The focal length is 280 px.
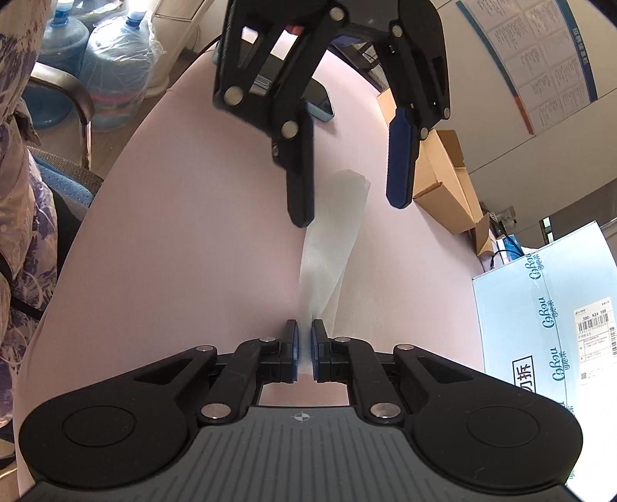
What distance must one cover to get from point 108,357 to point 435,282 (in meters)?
0.344

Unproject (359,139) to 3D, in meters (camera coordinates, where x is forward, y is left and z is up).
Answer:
(0.341, -0.076, 0.151)

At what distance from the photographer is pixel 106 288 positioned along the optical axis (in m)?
0.105

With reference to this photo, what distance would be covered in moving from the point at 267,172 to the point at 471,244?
0.555m

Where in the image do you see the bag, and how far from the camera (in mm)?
(332, 247), 188 mm

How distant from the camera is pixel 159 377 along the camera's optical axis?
0.069 m

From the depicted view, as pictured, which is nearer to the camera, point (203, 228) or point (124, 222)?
point (124, 222)

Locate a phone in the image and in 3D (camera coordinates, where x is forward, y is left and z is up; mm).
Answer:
[318, 100], at (286, -21, 175)

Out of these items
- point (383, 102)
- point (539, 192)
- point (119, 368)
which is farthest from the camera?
point (539, 192)

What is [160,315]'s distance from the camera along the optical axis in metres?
0.117

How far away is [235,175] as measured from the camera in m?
0.180

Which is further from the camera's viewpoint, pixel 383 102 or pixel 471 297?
pixel 383 102

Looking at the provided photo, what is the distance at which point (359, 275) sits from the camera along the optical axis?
0.226 m

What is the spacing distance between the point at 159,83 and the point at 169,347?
1258 mm

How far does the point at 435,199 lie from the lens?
0.398 meters

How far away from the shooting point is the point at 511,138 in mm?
1538

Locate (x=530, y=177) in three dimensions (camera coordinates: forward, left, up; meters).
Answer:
(1.795, -1.969, 0.690)

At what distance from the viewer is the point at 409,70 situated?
0.461 feet

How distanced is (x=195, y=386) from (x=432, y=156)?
2.134 ft
